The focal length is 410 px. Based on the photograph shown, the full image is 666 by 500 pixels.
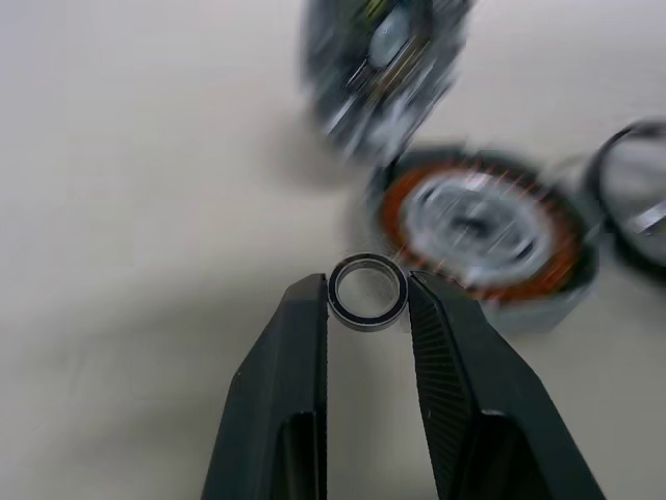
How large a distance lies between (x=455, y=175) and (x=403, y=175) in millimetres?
24

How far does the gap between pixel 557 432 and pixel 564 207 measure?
5.59 inches

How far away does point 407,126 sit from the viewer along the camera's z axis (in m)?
0.179

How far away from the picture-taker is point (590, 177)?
7.55 inches

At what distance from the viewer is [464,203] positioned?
0.562 feet

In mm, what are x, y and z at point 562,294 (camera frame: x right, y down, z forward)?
(80, 16, 140)

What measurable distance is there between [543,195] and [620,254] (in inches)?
1.78

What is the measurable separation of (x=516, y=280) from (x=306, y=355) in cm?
10.7

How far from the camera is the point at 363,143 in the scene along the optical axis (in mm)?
165

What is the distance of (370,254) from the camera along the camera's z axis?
112 mm

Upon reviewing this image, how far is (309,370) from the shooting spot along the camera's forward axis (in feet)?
0.213

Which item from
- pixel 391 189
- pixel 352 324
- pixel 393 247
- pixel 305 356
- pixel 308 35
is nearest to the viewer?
pixel 305 356

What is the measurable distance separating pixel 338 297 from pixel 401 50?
0.371 feet

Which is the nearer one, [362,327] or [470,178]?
[362,327]

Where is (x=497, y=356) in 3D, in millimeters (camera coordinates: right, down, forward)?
(27, 17, 66)

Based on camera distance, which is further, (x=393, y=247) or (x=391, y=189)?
(x=391, y=189)

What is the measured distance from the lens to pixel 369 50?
0.152 meters

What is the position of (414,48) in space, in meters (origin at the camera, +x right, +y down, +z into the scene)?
(0.034, -0.083, 0.168)

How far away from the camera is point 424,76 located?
178 mm

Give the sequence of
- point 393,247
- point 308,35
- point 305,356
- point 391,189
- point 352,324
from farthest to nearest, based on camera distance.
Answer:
point 391,189
point 393,247
point 308,35
point 352,324
point 305,356

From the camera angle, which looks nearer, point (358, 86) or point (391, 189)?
point (358, 86)

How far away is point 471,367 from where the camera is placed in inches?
2.52
